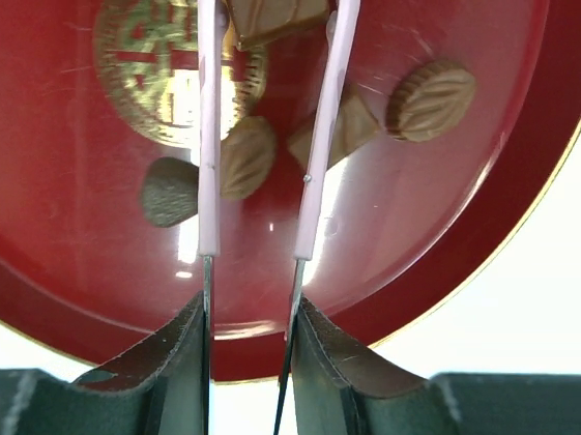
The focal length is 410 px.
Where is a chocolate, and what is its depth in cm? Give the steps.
Position in the image: (262, 21)
Opposite edges: (233, 25), (315, 25)
Apparent size = 315 − 233 = 82 px
Actual size ≈ 3.0 cm
Distance from the camera = focal length × actual size / apparent size = 410 × 3.0 / 82 = 15.0 cm
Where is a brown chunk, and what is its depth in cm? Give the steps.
Position in the image: (248, 150)
Opposite edges: (248, 117), (248, 196)
Apparent size = 196 − 117 = 79 px
Actual size ≈ 3.2 cm
Distance from the camera = focal length × actual size / apparent size = 410 × 3.2 / 79 = 16.6 cm
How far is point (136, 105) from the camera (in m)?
0.171
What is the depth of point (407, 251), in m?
0.192
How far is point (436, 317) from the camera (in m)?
0.211
